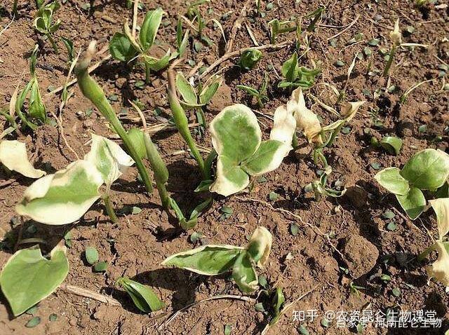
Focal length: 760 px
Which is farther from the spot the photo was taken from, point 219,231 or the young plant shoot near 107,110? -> Point 219,231
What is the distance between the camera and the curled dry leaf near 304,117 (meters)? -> 0.47 m
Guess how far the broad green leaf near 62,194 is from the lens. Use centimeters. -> 41 cm
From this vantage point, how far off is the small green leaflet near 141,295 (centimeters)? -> 43 cm
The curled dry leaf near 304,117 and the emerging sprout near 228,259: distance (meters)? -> 0.11 m
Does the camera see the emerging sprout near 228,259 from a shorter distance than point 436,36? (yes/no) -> Yes
